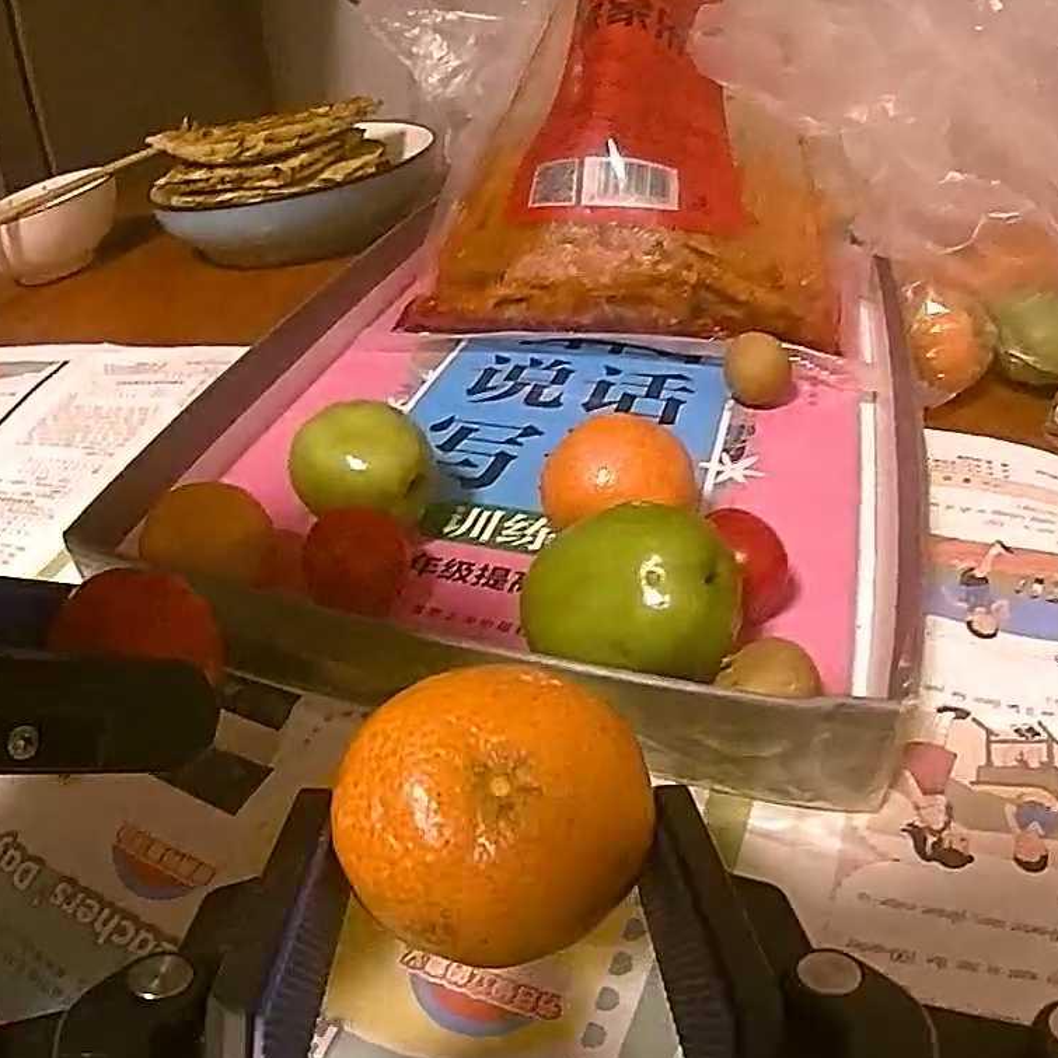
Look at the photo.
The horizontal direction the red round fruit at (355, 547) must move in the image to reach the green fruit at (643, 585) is right.
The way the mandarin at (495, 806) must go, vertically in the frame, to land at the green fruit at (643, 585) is up.
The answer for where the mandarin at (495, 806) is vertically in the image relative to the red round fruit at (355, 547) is down.
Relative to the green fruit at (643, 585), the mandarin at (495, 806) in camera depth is closer.
